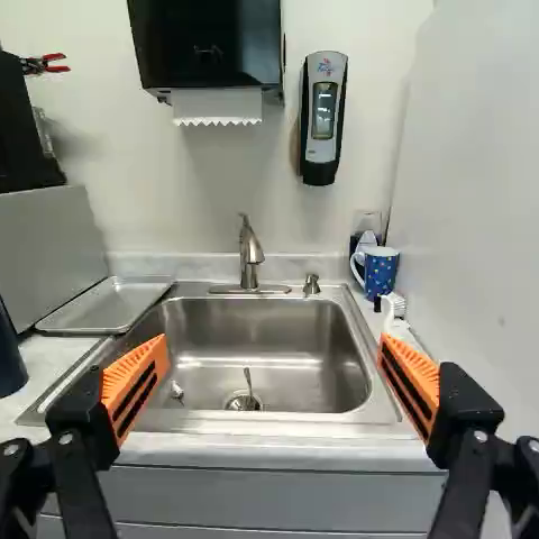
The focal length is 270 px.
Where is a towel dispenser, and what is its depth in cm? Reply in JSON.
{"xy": [194, 44], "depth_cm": 51.8}
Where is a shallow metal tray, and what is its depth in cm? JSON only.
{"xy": [107, 309], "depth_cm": 74.6}
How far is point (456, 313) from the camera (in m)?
0.472
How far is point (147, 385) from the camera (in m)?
0.156
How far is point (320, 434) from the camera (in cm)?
40.2
